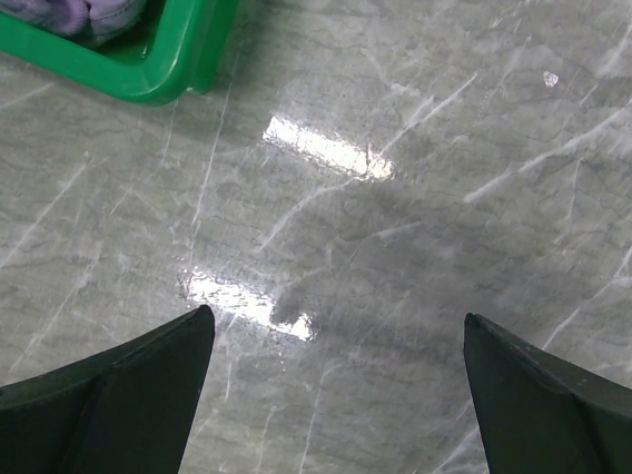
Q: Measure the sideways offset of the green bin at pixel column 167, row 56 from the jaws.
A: 5.6 centimeters left.
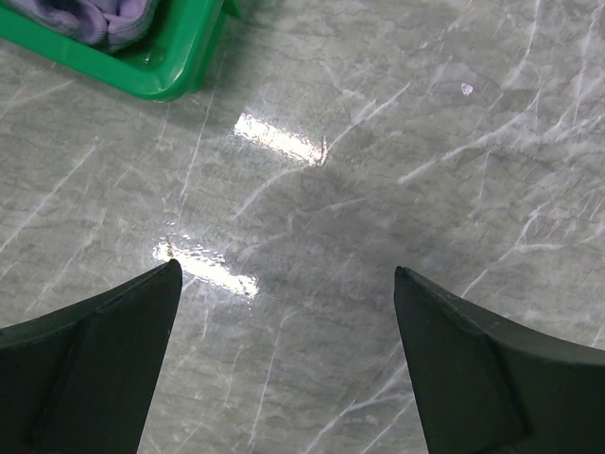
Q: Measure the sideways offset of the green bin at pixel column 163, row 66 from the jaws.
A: 5.4 centimeters left.
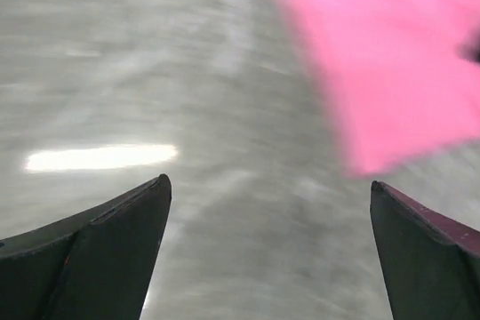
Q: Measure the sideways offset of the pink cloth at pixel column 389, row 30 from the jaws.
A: 12.0 centimeters right.
